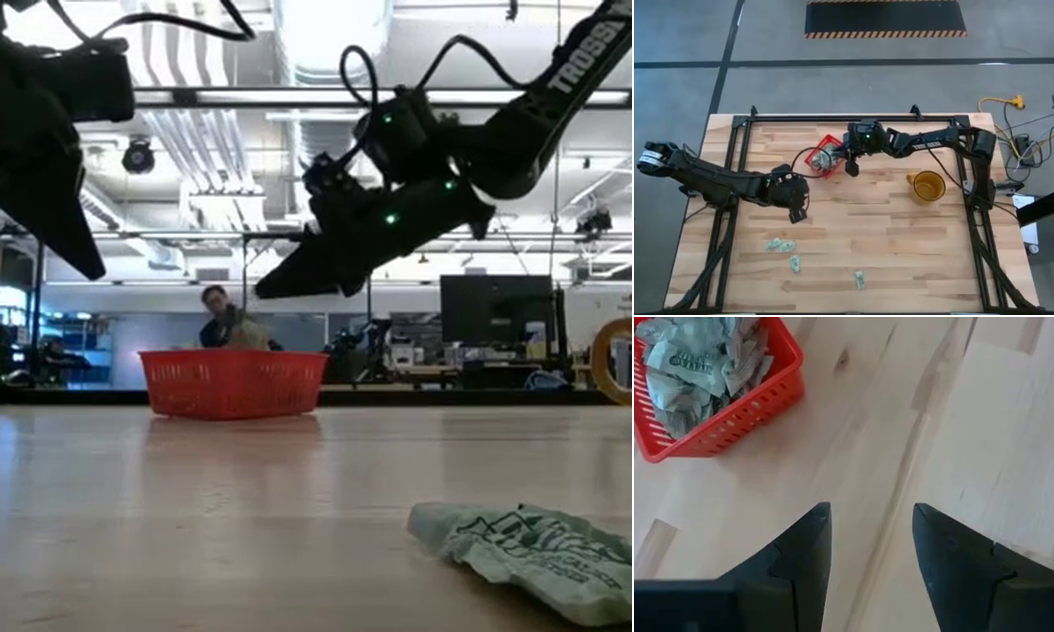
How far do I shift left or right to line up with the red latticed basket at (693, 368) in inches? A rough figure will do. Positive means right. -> -5
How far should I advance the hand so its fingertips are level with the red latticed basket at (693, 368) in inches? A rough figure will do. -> 5
